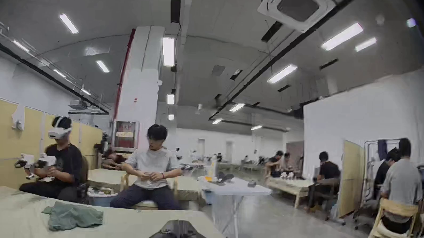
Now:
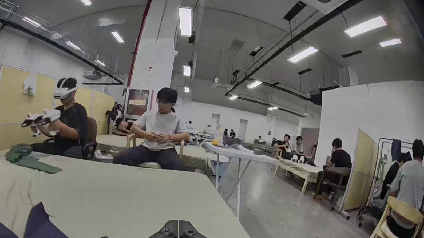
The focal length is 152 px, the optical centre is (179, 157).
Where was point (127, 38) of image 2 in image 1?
[112, 68]
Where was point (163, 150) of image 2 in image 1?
[157, 188]
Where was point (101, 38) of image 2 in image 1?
[86, 67]
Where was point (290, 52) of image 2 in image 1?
[269, 73]
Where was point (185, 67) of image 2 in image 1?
[169, 96]
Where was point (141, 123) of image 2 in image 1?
[133, 161]
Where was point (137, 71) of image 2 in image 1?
[123, 102]
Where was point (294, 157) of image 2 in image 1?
[283, 174]
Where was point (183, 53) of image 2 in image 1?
[166, 81]
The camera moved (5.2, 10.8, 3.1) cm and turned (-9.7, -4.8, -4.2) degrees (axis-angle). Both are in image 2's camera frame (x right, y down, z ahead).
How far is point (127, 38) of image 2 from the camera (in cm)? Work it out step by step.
Match in image 1: (112, 68)
Lens distortion: too large to triangulate
Depth by eye ≈ 584.0 cm
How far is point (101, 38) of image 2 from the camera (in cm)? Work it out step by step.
Match in image 1: (86, 67)
Lens distortion: too large to triangulate
Depth by eye ≈ 565.0 cm
